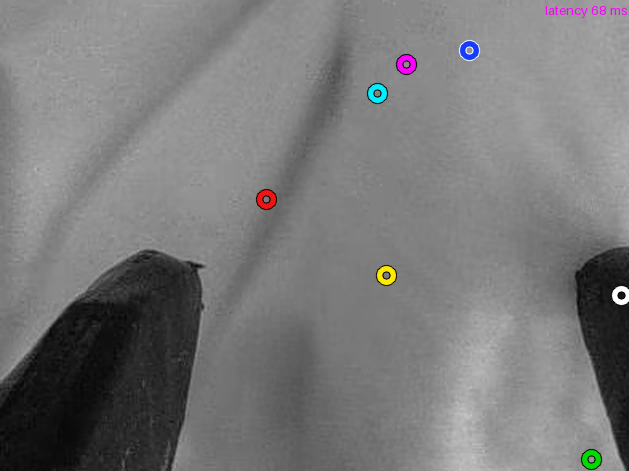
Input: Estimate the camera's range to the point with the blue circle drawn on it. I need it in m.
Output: 0.113
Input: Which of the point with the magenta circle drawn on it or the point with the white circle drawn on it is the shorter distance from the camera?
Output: point with the white circle drawn on it
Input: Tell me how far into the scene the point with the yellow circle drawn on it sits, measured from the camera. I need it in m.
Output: 0.103
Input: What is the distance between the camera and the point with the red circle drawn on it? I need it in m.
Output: 0.118
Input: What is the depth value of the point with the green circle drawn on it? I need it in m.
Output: 0.102
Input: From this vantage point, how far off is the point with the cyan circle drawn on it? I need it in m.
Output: 0.108
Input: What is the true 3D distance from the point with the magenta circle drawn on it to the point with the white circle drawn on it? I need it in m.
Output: 0.050
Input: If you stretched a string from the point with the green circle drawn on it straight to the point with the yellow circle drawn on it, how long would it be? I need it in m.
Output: 0.045
